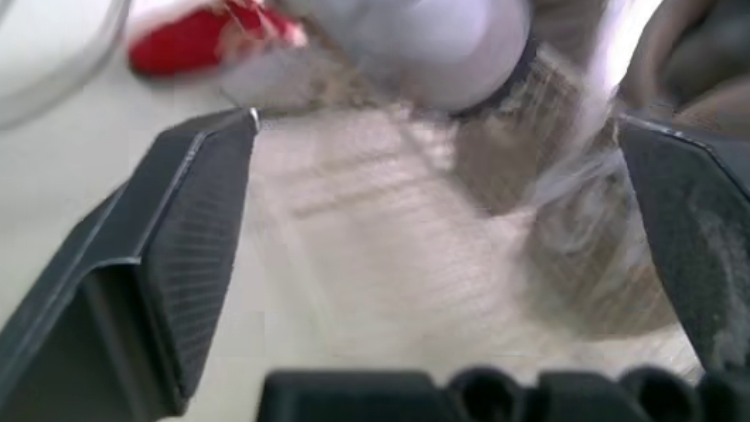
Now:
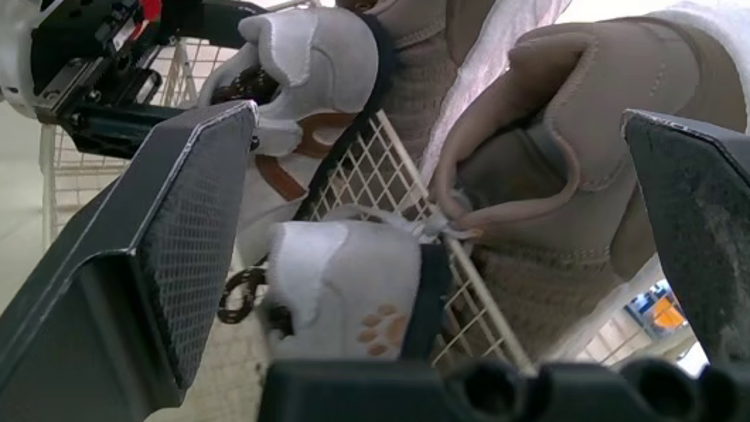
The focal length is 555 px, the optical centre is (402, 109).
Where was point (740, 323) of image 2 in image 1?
on the gripper
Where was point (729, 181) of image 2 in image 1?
on the gripper
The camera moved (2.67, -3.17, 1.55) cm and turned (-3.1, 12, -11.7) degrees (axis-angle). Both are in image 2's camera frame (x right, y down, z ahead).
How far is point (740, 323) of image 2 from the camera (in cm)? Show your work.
In image 1: it moves with the camera, so can't triangulate
Estimated depth: about 7.0 cm
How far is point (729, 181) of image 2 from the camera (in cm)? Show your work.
In image 1: it moves with the camera, so can't triangulate
Estimated depth: about 7.3 cm
